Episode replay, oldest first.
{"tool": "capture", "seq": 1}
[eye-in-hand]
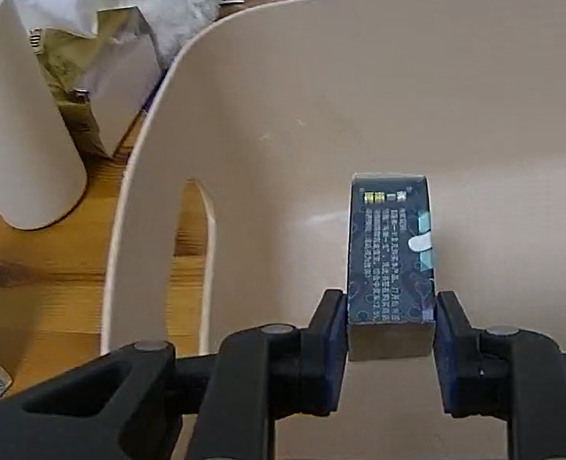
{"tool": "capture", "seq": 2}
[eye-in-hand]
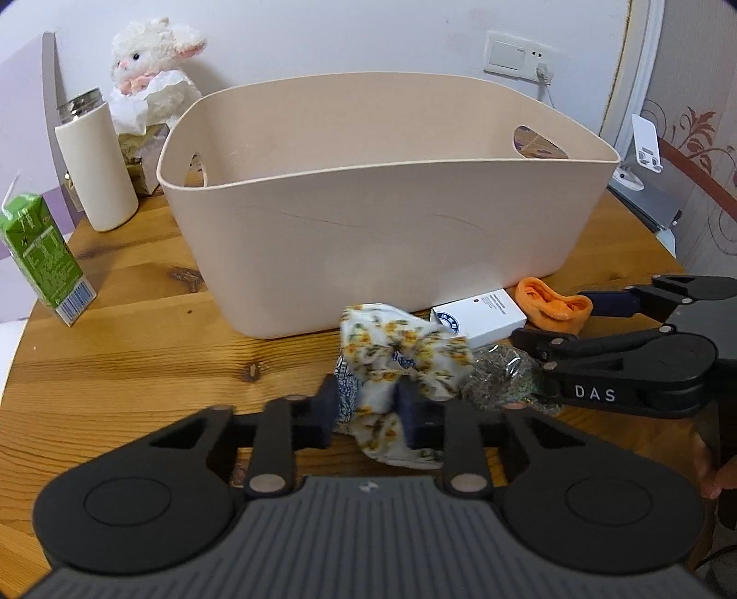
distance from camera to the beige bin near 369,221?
0.149 metres.
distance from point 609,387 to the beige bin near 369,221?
0.129 metres.
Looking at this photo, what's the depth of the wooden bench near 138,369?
0.190 metres.
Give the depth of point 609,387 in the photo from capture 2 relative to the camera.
0.117 metres.
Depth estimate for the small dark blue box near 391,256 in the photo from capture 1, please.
0.149 metres.
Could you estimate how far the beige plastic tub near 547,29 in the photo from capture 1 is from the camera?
0.232 metres.
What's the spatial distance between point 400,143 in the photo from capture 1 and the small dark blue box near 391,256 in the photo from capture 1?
0.140 metres.
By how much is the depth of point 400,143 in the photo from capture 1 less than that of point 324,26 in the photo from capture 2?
0.146 metres.
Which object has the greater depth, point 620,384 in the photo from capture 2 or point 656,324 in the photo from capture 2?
Point 656,324 in the photo from capture 2.
